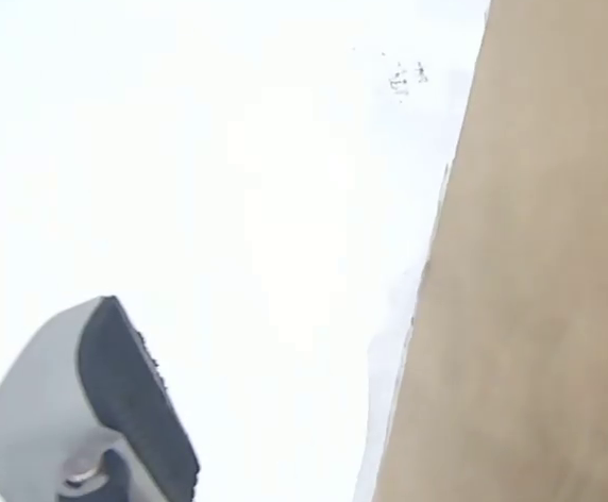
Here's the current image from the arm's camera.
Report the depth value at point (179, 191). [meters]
Roughly 0.357 meters from the viewpoint.

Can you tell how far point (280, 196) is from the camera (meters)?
It's about 0.344 meters away.

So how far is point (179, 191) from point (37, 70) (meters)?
approx 0.121 meters

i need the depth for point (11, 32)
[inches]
The depth is 14.7 inches.

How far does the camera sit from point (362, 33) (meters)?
0.327 meters or so.

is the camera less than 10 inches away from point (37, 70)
no

